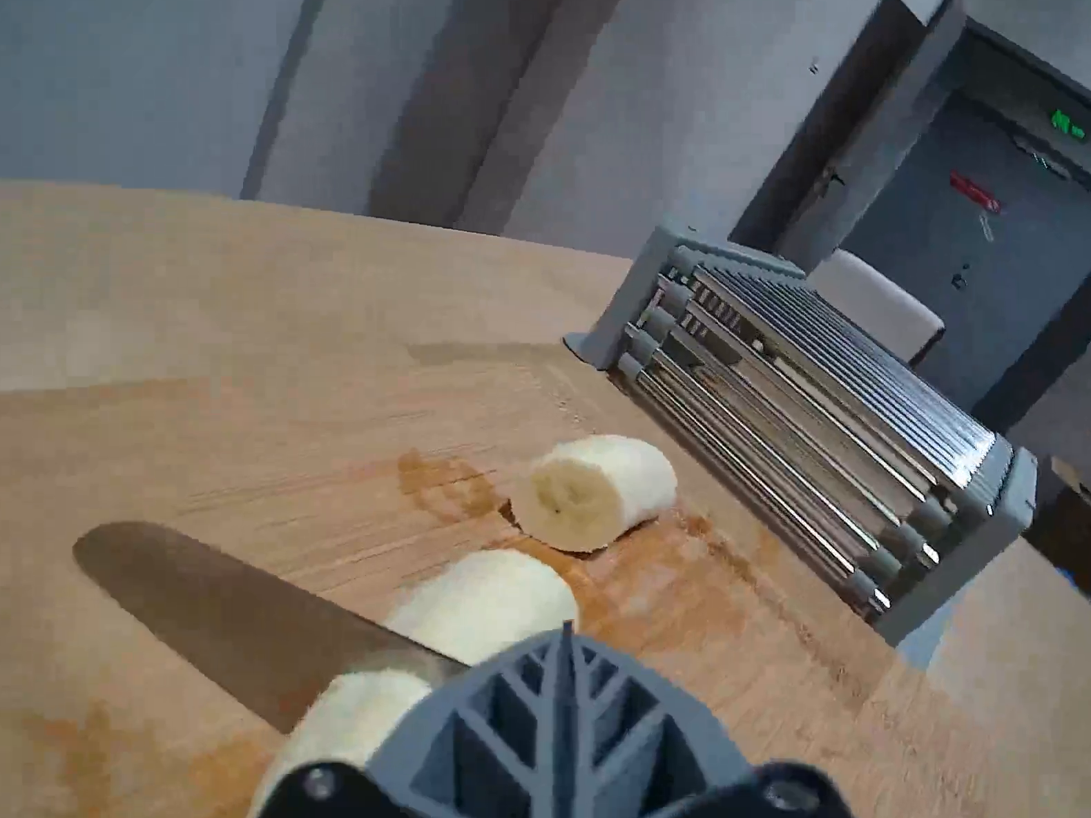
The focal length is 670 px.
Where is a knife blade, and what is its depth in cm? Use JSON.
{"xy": [219, 601], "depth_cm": 13.0}
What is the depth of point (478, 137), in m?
1.860
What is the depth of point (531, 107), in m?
1.786
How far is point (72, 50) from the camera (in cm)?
89.8
